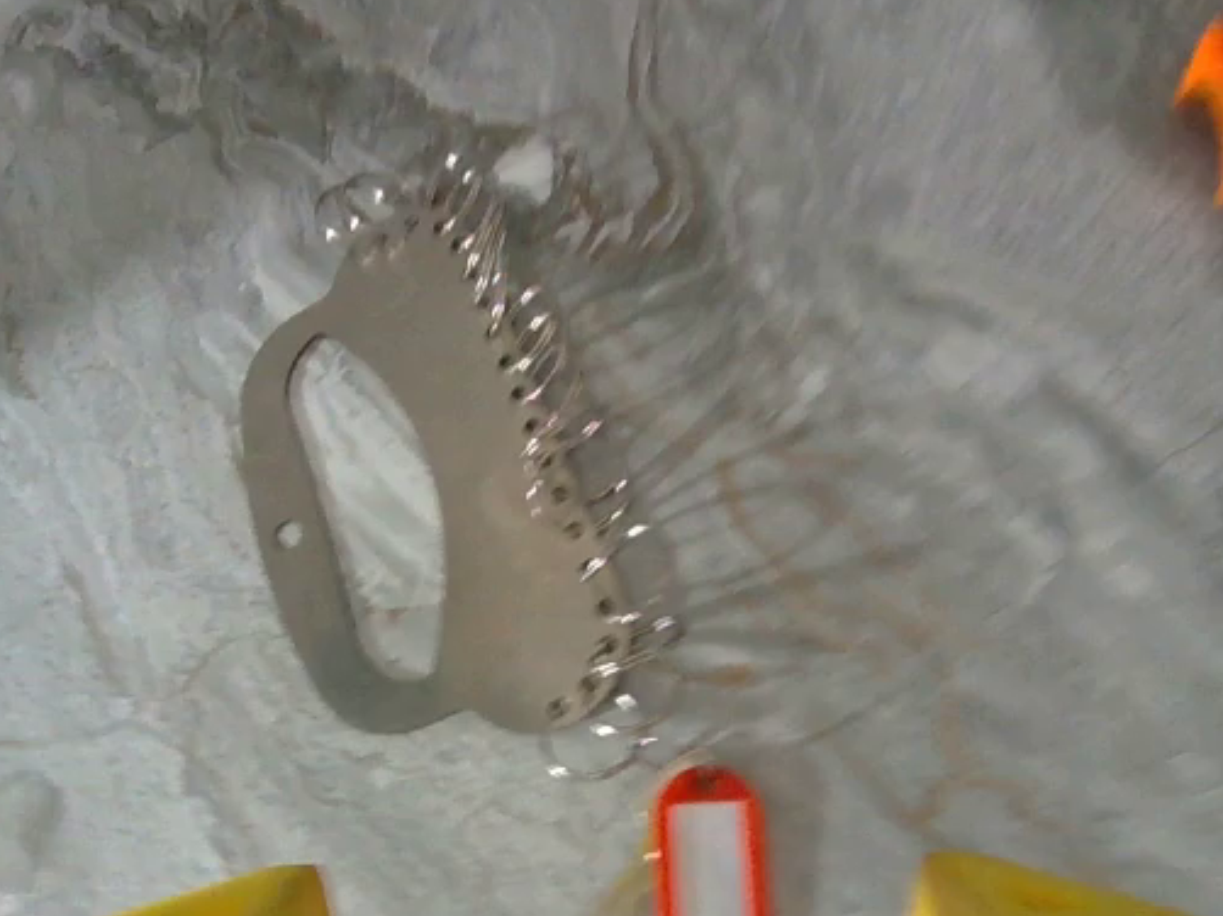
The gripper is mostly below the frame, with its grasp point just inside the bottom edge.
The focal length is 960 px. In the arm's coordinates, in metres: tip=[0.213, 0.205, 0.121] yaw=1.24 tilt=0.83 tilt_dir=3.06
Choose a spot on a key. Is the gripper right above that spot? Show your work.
Key: pixel (620, 907)
Spot straight below the gripper: (759, 901)
Offset right in the picture ≈ -0.029 m
Offset up in the picture ≈ -0.001 m
Picture right, in the arm's axes = (cos(yaw), sin(yaw)) = (cos(1.24), sin(1.24)) = (0.325, 0.946)
Picture up, in the arm's axes = (-sin(yaw), cos(yaw)) = (-0.946, 0.325)
Move = offset right × picture right + offset up × picture up = -0.029 × (0.325, 0.946) + (-0.001) × (-0.946, 0.325) = (-0.008, -0.028) m
Target = tip + move = (0.213, 0.205) + (-0.008, -0.028) = (0.205, 0.177) m
Length of the move = √((-0.008)² + (-0.028)²) = 0.029 m
Lined up (within 0.02 m)? 0.029 ≥ 0.02, so no
